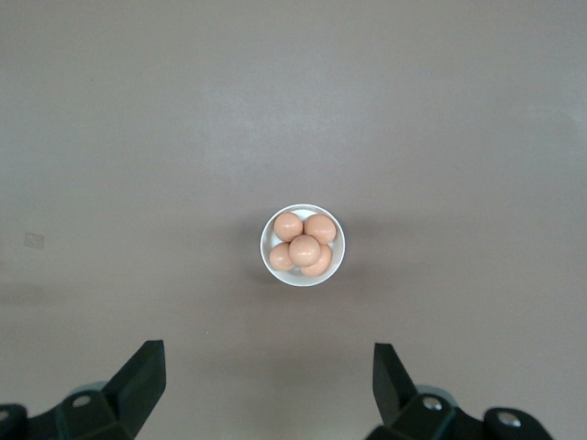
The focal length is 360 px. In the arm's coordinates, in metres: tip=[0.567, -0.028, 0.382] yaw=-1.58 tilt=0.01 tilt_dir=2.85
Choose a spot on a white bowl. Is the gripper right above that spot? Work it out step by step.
White bowl: pixel (294, 277)
Spot straight below the gripper: (286, 234)
Offset right in the image ≈ 0.011 m
Offset up in the image ≈ -0.067 m
Image right, in the arm's axes = (cos(yaw), sin(yaw)) = (cos(-1.58), sin(-1.58)) = (-0.009, -1.000)
Image up, in the arm's axes = (-sin(yaw), cos(yaw)) = (1.000, -0.009)
Move = offset right × image right + offset up × image up = 0.011 × (-0.009, -1.000) + (-0.067) × (1.000, -0.009) = (-0.067, -0.010) m
Target = tip + move = (0.567, -0.028) + (-0.067, -0.010) = (0.500, -0.038) m
Distance to move = √((-0.067)² + (-0.010)²) = 0.068 m
Lined up (within 0.02 m)? 0.068 ≥ 0.02, so no
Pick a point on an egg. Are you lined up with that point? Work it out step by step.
Egg: pixel (304, 247)
Spot straight below the gripper: (286, 234)
Offset right in the image ≈ 0.025 m
Offset up in the image ≈ -0.016 m
Image right, in the arm's axes = (cos(yaw), sin(yaw)) = (cos(-1.58), sin(-1.58)) = (-0.009, -1.000)
Image up, in the arm's axes = (-sin(yaw), cos(yaw)) = (1.000, -0.009)
Move = offset right × image right + offset up × image up = 0.025 × (-0.009, -1.000) + (-0.016) × (1.000, -0.009) = (-0.016, -0.025) m
Target = tip + move = (0.567, -0.028) + (-0.016, -0.025) = (0.551, -0.053) m
Distance to move = √((-0.016)² + (-0.025)²) = 0.030 m
Lined up (within 0.02 m)? 0.030 ≥ 0.02, so no
